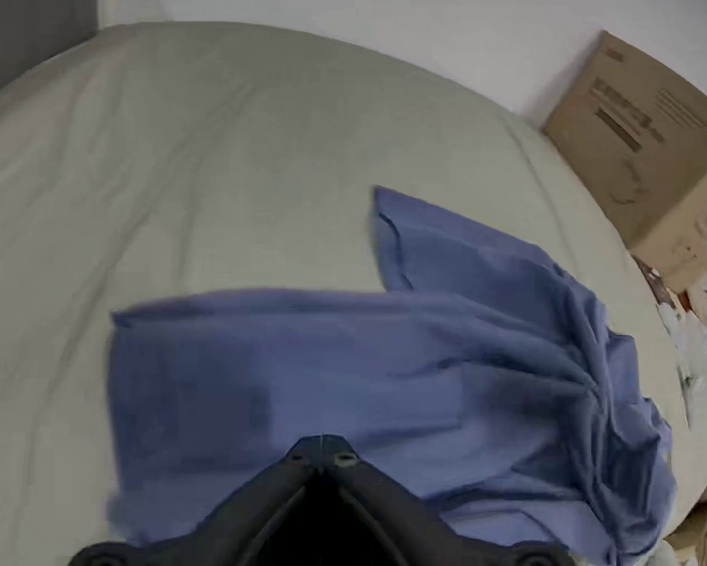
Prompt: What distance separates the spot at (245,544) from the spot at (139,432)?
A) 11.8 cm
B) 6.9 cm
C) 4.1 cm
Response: A)

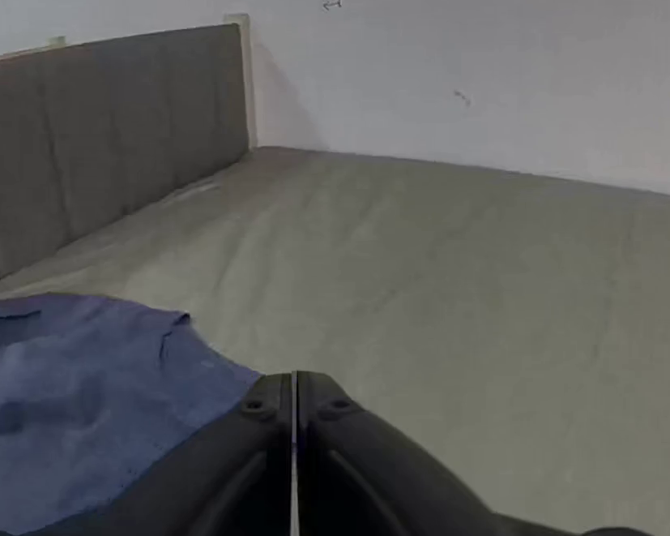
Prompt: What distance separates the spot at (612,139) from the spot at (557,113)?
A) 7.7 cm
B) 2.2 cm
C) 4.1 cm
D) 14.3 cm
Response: D)

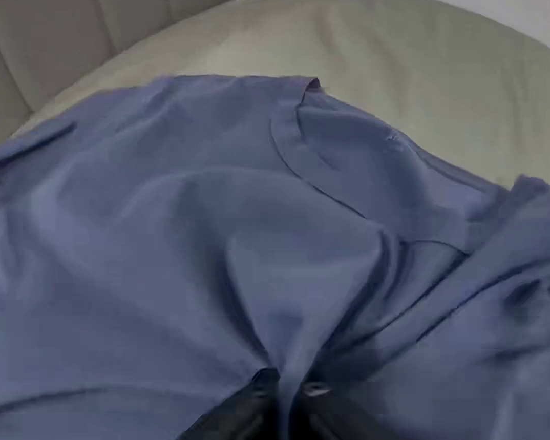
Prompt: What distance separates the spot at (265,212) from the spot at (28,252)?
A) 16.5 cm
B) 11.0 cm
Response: A)

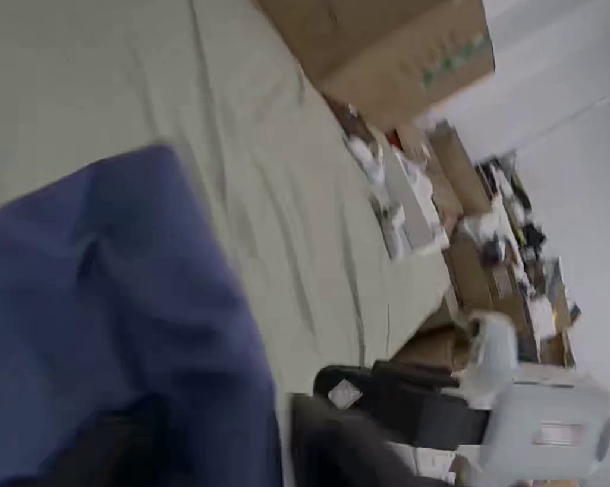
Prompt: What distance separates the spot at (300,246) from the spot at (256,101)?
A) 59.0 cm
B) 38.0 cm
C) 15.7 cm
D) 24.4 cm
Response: D)

